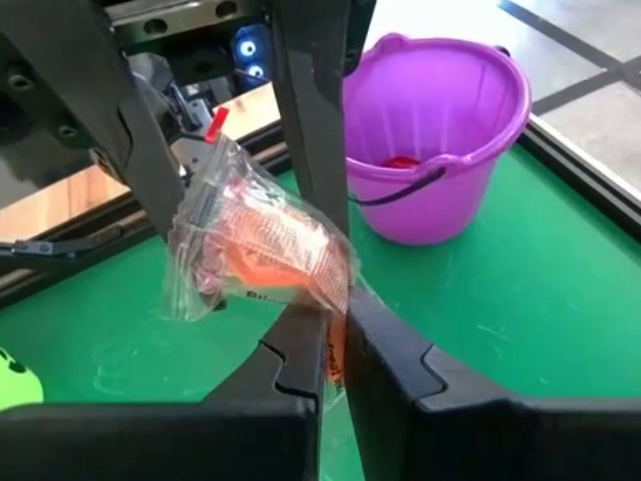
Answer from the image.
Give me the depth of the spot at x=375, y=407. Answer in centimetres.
Around 7.5 centimetres.
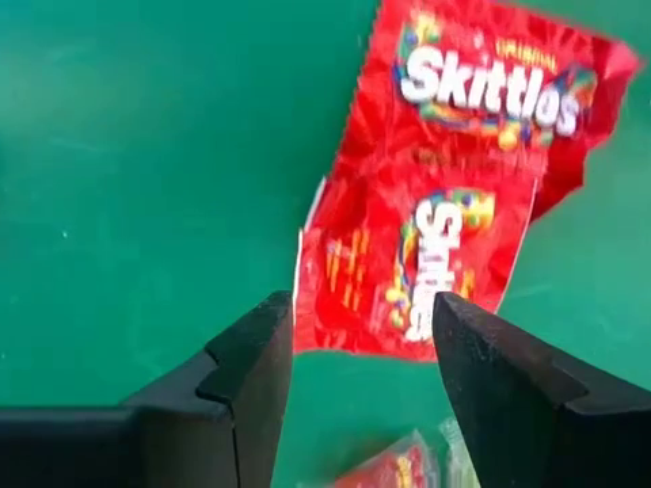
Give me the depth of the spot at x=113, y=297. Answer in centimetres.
Around 17.4 centimetres.
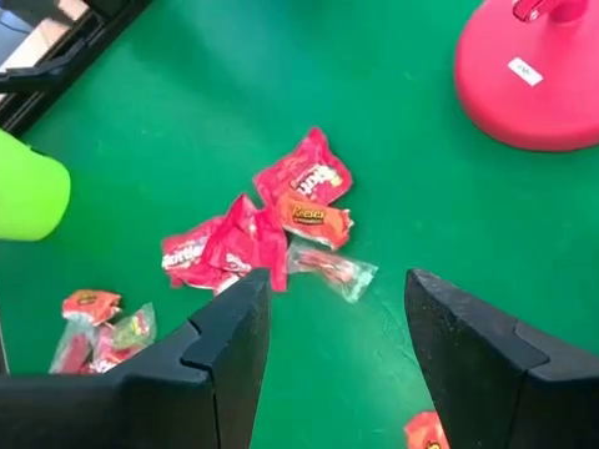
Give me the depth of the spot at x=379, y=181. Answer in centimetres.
Around 34.5 centimetres.
